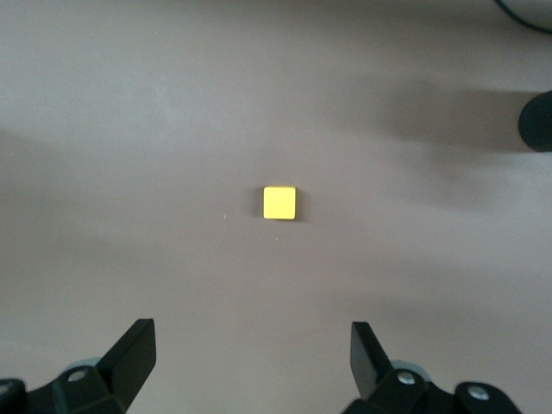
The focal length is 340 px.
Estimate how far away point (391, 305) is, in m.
0.594
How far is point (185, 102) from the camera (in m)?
0.578
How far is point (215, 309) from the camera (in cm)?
61.8
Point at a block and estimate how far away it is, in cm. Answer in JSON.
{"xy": [279, 203], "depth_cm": 53.3}
